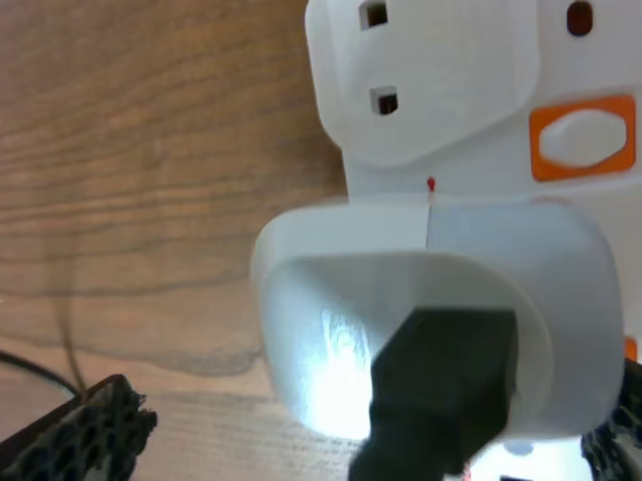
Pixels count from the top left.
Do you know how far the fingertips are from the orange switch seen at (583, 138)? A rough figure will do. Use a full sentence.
The separation between the fingertips and the orange switch seen at (583, 138) measures 75 millimetres.

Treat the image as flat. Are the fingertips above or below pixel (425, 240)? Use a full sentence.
The fingertips appear below pixel (425, 240) in the image.

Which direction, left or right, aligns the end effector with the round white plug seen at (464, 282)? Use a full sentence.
Aligning the TCP with the round white plug seen at (464, 282) requires a shift to the right.

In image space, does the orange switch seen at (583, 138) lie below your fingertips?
No.

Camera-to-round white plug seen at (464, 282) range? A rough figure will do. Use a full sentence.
The distance from the camera to the round white plug seen at (464, 282) is 69 millimetres.

